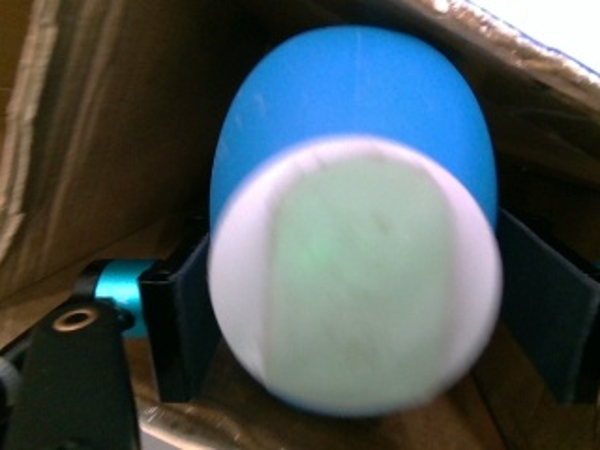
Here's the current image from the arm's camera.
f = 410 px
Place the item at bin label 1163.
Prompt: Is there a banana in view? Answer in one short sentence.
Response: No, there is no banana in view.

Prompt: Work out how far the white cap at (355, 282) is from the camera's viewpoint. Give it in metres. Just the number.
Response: 0.062

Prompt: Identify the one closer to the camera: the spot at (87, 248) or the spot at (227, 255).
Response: spot at (227, 255)

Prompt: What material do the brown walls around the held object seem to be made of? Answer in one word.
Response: Cardboard

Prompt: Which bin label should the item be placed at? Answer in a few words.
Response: Bin label 1163

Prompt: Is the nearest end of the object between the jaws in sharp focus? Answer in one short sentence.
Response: No, the nearest end looks blurry.

